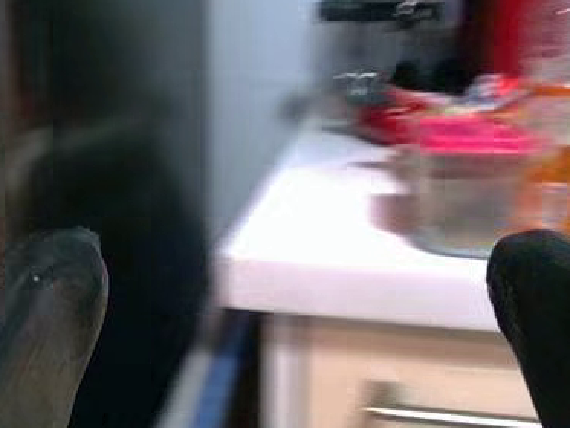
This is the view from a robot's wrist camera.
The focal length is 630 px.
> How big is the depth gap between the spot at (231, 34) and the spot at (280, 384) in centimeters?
49.4
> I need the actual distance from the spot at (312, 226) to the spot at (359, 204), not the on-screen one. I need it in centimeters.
5.4
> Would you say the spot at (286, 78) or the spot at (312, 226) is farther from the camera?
spot at (286, 78)
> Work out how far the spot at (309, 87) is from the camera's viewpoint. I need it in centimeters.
89.1
